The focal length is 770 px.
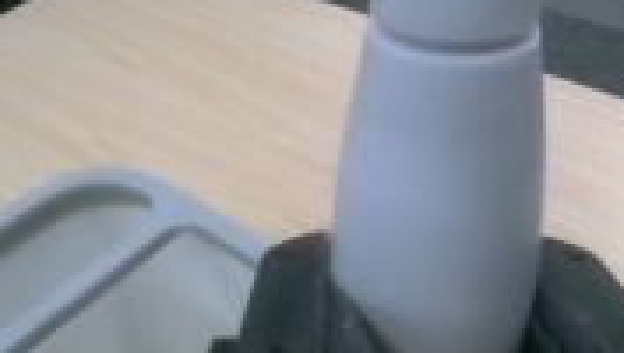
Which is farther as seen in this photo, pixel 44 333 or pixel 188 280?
pixel 188 280

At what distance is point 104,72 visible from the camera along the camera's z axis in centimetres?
45.6

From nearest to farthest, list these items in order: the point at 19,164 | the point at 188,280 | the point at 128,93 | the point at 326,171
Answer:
the point at 188,280 → the point at 326,171 → the point at 19,164 → the point at 128,93

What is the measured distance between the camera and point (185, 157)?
38.9cm

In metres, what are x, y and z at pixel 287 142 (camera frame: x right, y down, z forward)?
(-0.012, -0.016, 0.389)

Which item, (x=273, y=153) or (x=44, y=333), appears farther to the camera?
(x=273, y=153)

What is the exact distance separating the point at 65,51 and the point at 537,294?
1.422 feet

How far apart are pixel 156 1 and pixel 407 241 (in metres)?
0.456

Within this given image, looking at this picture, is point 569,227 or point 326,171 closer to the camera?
point 569,227

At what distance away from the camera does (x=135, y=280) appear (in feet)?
0.612

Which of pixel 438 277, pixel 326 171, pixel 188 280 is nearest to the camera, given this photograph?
pixel 438 277

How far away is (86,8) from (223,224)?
37.3 centimetres

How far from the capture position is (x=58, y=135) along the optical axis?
16.32 inches

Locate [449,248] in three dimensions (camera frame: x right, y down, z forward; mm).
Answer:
(15, 8, 83)

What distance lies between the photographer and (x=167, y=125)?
16.17 inches

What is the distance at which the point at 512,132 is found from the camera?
0.265 feet

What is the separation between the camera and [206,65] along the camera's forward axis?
451 millimetres

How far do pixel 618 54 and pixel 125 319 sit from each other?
1.519m

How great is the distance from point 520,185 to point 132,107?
14.42 inches

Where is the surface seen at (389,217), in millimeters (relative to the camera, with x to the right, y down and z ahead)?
(9, 5, 84)

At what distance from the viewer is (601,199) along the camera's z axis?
33.3 cm

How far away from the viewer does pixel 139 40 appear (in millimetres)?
478
